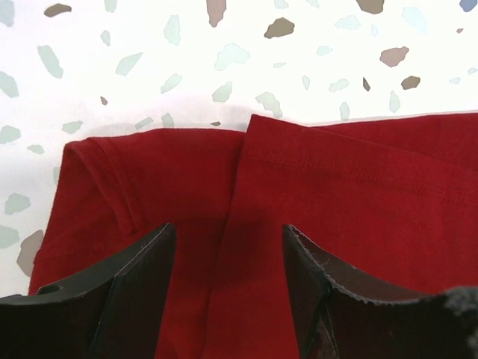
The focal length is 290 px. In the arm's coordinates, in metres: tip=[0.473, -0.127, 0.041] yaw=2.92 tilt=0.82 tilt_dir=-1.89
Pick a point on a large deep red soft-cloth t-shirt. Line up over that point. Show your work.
Large deep red soft-cloth t-shirt: at (382, 192)
Spot straight below the gripper: (225, 224)
Error right in the picture ≈ 0.097 m
Error up in the picture ≈ 0.018 m
Picture right, in the arm's axes = (cos(yaw), sin(yaw)) = (cos(2.92), sin(2.92)) = (-0.976, 0.220)
Picture up, in the arm's axes = (-sin(yaw), cos(yaw)) = (-0.220, -0.976)
Move = error right × picture right + error up × picture up = 0.097 × (-0.976, 0.220) + 0.018 × (-0.220, -0.976) = (-0.099, 0.004) m
Goal = tip + move = (0.473, -0.127) + (-0.099, 0.004) = (0.374, -0.123) m
Distance to move = √((-0.099)² + 0.004²) = 0.099 m
Lined up to begin with (within 0.02 m)? 0.099 ≥ 0.02, so no
